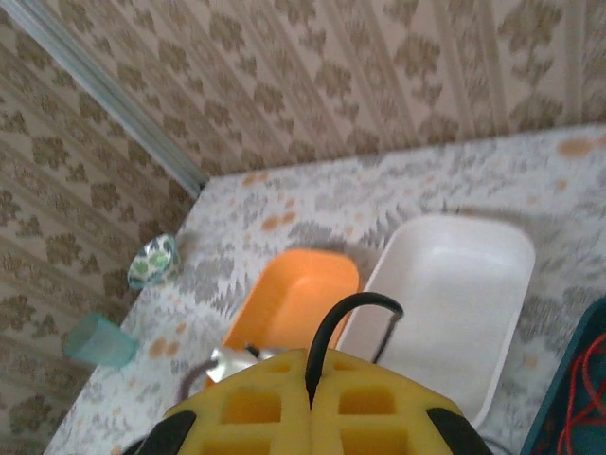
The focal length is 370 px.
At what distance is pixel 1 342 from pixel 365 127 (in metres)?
0.76

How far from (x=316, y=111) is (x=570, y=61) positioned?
0.38m

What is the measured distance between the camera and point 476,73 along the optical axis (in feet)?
1.72

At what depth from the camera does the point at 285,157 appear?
0.82 meters

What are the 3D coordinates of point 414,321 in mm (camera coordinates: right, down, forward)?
(135, 117, 458)

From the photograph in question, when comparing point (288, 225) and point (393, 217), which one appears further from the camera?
point (288, 225)

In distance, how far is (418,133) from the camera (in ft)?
2.10

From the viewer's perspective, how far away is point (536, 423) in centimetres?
29.0

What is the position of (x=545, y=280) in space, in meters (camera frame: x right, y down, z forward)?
(0.273, 0.060, 0.416)

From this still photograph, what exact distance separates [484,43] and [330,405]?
557mm

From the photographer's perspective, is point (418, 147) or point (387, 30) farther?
point (418, 147)

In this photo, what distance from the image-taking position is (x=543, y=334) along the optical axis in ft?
1.26

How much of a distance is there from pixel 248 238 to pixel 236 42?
349 mm

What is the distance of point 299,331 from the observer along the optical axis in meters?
0.53

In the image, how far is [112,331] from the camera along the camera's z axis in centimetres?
63.8

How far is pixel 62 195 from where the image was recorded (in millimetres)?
737

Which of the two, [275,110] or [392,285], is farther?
[275,110]

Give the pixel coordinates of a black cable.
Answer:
(348, 308)
